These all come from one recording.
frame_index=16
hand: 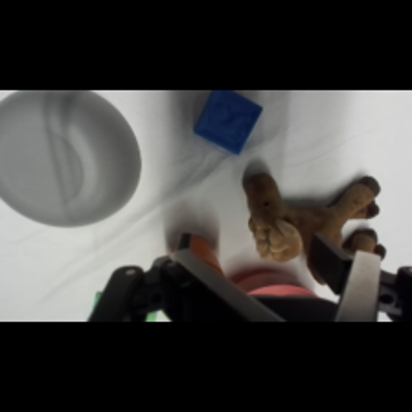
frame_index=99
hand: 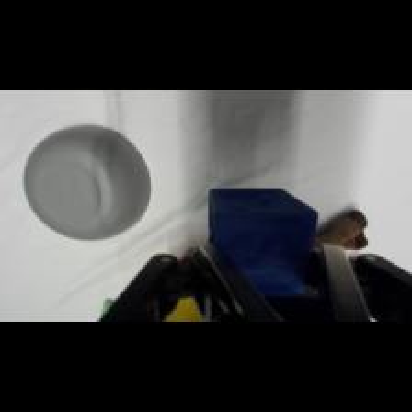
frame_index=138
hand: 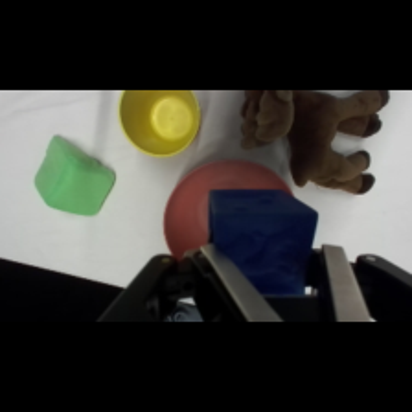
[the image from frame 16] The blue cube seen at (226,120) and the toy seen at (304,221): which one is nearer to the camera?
The nearer one is the blue cube.
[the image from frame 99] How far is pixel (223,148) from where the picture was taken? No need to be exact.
Its depth is about 13 inches.
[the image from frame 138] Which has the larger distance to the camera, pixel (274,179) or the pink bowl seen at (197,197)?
The pink bowl seen at (197,197) sits farther back.
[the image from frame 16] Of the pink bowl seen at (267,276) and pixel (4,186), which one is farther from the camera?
The pink bowl seen at (267,276), I'd say.
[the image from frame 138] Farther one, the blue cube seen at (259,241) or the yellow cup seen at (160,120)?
The yellow cup, I'd say.
